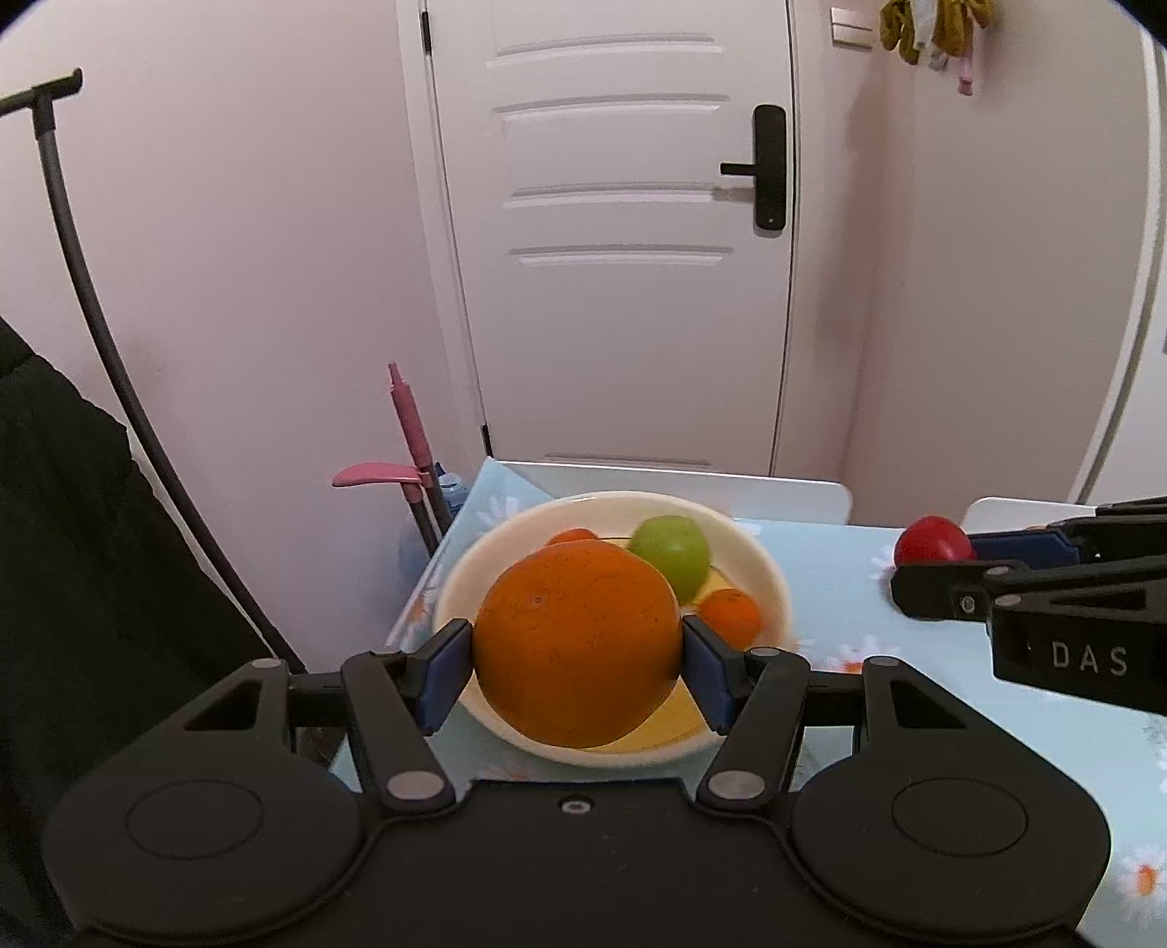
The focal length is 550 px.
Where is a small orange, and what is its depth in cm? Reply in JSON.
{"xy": [731, 613], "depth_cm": 28.2}
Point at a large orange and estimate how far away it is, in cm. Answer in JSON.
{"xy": [577, 633], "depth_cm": 12.5}
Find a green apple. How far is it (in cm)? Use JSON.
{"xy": [675, 545], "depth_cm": 30.9}
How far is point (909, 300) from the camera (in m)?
0.805
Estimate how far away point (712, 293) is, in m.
1.103
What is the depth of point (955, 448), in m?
0.664
